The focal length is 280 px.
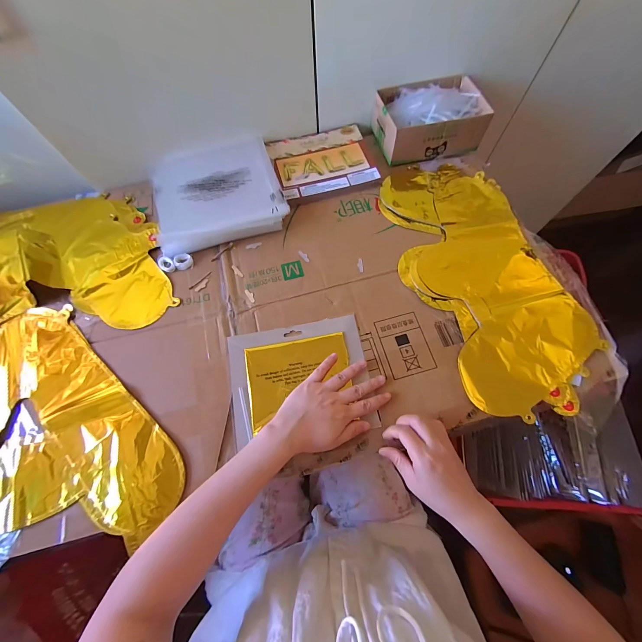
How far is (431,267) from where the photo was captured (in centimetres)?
45.8

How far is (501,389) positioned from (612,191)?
1731 mm

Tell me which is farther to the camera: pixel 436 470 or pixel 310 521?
pixel 310 521

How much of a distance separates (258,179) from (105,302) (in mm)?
334

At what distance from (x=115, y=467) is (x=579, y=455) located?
0.86 m

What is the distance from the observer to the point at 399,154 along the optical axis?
1.752ft

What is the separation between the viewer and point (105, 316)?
44.4 cm

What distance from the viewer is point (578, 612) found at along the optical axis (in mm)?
271

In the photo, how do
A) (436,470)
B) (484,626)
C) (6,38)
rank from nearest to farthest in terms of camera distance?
(436,470), (6,38), (484,626)

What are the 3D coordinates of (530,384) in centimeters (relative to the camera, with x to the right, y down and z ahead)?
(28.4, 8.6, 38.2)

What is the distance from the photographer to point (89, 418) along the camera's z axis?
1.249 feet

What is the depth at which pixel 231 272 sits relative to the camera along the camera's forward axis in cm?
47.2

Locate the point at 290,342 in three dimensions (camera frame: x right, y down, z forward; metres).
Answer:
(-0.045, 0.032, 0.414)

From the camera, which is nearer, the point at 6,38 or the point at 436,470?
the point at 436,470

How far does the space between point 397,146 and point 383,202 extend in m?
0.11

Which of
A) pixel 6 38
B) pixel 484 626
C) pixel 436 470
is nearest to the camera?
pixel 436 470

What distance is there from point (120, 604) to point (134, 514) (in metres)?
0.10

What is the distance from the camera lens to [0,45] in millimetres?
378

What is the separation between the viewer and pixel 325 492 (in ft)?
1.66

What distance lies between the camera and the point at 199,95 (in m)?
0.52

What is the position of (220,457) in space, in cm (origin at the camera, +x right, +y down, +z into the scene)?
(-13.2, 17.9, 36.8)

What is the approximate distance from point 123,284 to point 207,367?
0.703 ft

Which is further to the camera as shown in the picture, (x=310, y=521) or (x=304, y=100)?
(x=304, y=100)
